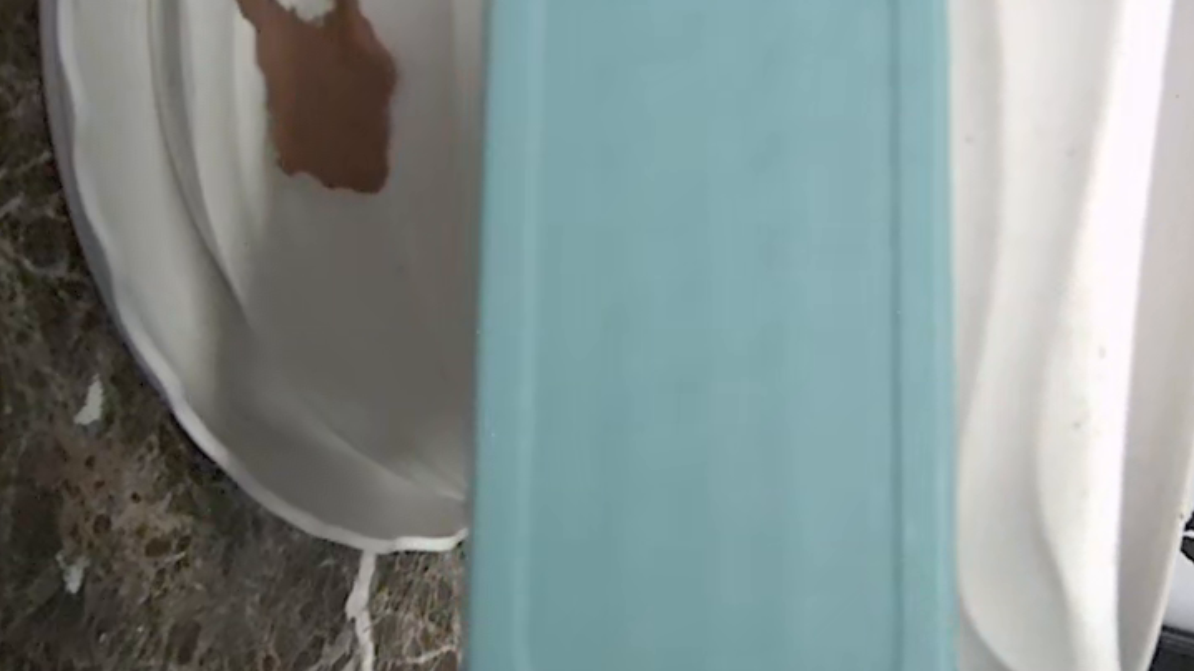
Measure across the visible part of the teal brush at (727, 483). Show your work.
Real size ≈ 3.2 cm
Opposite edges: (474, 483), (952, 483)
Size in pixels = 952 - 474 = 478 px
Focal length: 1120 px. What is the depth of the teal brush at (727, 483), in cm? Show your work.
Distance from the camera = focal length · real size / size in pixels = 1120 · 3.2 / 478 = 7.5 cm
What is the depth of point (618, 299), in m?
0.075
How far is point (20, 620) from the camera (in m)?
0.197
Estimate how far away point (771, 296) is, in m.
0.075
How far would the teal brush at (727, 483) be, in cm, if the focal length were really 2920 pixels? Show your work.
Distance from the camera = focal length · real size / size in pixels = 2920 · 3.2 / 478 = 19.5 cm
